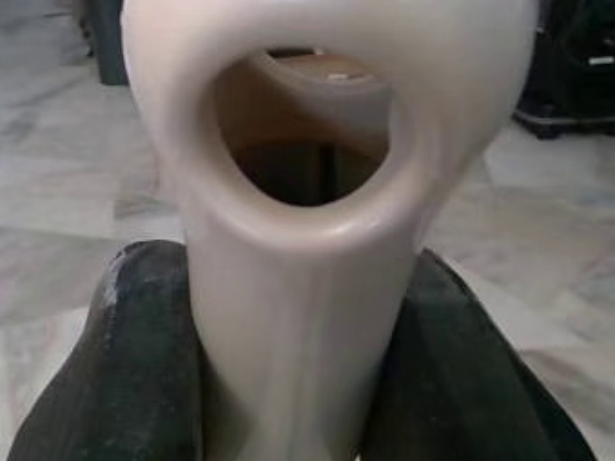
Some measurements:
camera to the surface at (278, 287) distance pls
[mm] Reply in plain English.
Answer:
Roughly 64 mm from the viewpoint.
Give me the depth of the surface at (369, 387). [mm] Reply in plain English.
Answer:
Estimated at 79 mm.
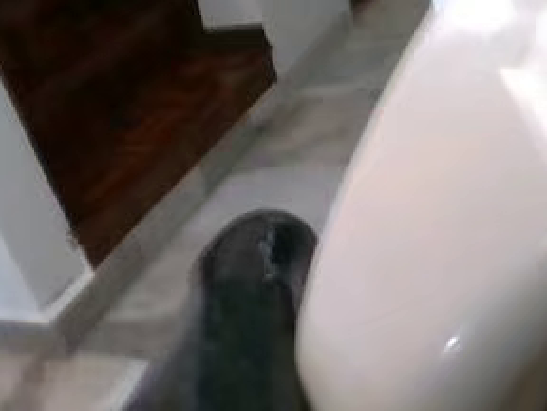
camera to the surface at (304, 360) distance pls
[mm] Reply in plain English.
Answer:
Roughly 63 mm from the viewpoint.
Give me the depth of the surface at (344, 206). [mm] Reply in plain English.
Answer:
Estimated at 62 mm.
